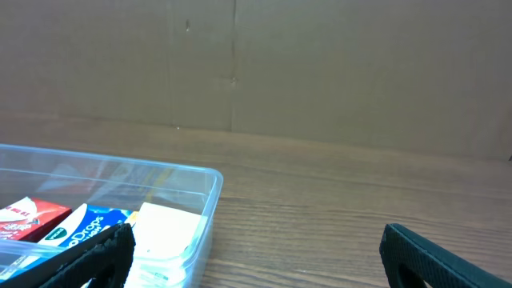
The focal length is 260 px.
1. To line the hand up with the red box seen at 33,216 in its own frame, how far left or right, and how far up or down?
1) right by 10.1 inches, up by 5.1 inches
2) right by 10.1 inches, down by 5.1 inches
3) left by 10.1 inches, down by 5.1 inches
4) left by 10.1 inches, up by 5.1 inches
3)
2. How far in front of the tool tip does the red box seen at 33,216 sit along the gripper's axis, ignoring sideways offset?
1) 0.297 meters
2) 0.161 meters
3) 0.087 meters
2)
